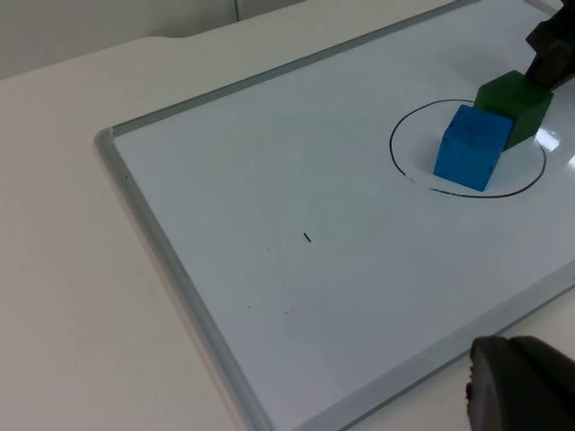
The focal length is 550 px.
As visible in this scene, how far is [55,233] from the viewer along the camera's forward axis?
0.496 metres

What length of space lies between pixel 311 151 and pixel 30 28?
0.370 m

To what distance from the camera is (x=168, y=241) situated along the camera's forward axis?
0.484 metres

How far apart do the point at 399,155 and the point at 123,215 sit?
27.0 centimetres

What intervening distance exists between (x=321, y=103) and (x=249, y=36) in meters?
0.167

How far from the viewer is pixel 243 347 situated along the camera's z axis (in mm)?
416

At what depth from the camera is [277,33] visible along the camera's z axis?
0.700 metres

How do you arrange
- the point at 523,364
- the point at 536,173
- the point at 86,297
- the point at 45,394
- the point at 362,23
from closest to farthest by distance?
the point at 523,364, the point at 45,394, the point at 86,297, the point at 536,173, the point at 362,23

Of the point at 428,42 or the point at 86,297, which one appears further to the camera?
the point at 428,42

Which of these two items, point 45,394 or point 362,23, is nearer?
point 45,394

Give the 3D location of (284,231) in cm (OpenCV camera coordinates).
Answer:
(-0.6, 0.5, 48.7)

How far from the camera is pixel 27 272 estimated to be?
0.468m

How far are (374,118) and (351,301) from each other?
0.748 ft

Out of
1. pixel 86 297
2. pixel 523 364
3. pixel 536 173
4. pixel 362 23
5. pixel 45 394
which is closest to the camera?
pixel 523 364

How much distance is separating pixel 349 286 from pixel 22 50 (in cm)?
49.5

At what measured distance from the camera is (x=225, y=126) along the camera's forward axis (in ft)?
1.915

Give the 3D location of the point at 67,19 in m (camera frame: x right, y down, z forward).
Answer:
(-0.265, -0.245, 0.661)

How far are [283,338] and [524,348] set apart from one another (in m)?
0.320

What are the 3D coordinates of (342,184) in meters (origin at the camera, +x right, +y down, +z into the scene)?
(0.049, -0.039, 0.521)

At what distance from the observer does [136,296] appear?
44.9 cm

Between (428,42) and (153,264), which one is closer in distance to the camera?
(153,264)

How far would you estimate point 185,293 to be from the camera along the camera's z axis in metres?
0.449

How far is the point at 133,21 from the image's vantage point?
0.700 meters
